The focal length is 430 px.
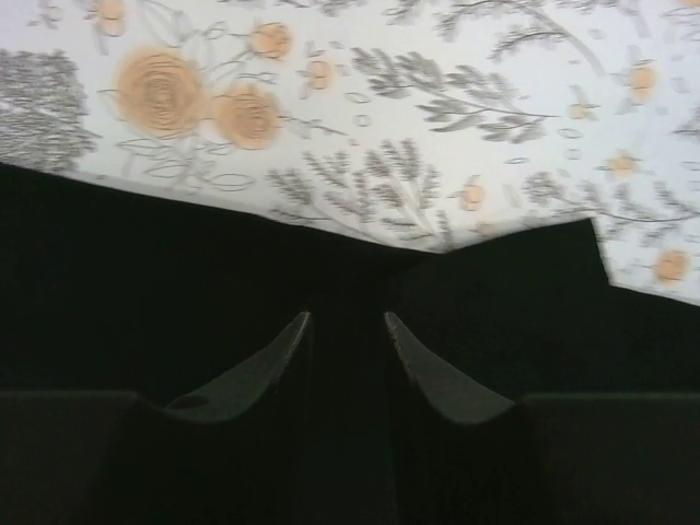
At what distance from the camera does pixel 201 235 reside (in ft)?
0.668

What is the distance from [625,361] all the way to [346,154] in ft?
0.641

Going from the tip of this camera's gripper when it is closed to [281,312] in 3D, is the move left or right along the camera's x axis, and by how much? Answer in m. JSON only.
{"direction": "left", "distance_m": 0.032}

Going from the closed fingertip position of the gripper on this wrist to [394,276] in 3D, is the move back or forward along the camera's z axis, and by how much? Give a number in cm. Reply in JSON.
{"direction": "forward", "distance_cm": 6.9}

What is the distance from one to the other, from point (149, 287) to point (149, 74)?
0.099 meters

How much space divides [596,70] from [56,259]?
28.9 centimetres

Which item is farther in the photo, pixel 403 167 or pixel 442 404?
pixel 403 167

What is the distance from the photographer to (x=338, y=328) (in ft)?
0.701

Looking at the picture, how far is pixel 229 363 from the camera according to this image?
0.212 m

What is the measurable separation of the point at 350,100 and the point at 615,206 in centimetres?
15.8

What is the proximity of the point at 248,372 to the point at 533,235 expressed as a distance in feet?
0.609

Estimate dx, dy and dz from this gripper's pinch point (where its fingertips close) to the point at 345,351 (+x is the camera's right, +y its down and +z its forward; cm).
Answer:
(-0.1, 2.3, 6.5)

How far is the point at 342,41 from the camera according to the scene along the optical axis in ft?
0.685

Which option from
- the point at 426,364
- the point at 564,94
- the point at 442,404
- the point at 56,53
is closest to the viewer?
the point at 442,404

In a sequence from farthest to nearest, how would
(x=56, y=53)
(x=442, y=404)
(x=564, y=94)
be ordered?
1. (x=564, y=94)
2. (x=56, y=53)
3. (x=442, y=404)

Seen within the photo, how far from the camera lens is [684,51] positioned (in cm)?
23.5

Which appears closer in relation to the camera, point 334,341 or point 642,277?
point 334,341

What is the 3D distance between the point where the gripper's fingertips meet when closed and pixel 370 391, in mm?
80

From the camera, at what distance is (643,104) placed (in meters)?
0.234

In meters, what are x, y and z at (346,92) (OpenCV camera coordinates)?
(-0.002, -0.086, 0.211)

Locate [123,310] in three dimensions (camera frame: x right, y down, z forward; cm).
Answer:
(-10.8, 2.0, 20.3)

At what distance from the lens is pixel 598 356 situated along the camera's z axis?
24.2 centimetres

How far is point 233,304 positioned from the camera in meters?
0.209

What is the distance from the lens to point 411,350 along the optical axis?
0.355 feet

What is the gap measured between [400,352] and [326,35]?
169 mm

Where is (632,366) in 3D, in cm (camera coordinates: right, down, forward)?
(16.2, 5.7, 24.3)
